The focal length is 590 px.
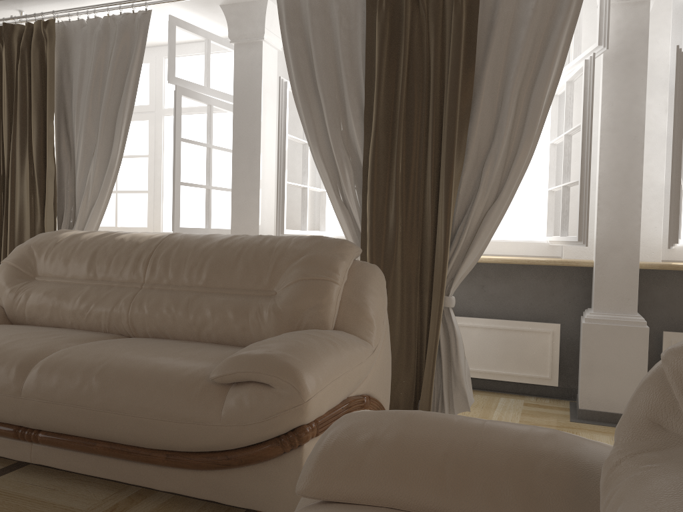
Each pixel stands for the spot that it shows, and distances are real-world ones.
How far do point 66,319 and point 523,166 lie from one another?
7.18 ft

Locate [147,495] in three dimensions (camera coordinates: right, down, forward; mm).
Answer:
(-660, 816, 2014)

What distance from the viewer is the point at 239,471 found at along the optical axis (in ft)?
5.80

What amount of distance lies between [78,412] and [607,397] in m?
2.40

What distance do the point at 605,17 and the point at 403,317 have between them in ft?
5.62

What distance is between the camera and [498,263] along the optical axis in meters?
3.27

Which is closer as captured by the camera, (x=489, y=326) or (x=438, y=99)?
(x=438, y=99)

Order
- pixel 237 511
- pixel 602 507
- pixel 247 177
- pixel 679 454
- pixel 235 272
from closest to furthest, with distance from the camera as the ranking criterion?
1. pixel 679 454
2. pixel 602 507
3. pixel 237 511
4. pixel 235 272
5. pixel 247 177

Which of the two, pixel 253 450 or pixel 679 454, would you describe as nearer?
pixel 679 454

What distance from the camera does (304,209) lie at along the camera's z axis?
3.68 metres

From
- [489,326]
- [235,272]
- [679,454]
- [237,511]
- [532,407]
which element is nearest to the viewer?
[679,454]

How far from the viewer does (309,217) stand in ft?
13.0

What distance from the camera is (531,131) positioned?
273 cm

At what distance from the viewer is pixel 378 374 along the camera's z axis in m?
2.35

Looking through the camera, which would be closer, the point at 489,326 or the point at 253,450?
the point at 253,450

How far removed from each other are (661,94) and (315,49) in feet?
6.15

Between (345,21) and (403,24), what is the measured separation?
0.34 meters

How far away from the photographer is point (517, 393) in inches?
136

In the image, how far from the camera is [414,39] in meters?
2.86

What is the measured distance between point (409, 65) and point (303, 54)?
63cm

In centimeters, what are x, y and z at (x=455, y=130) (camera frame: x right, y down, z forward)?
(53, -58, 275)

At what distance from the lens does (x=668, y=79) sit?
125 inches

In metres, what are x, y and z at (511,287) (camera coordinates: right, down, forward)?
(1.00, 0.18, 3.48)
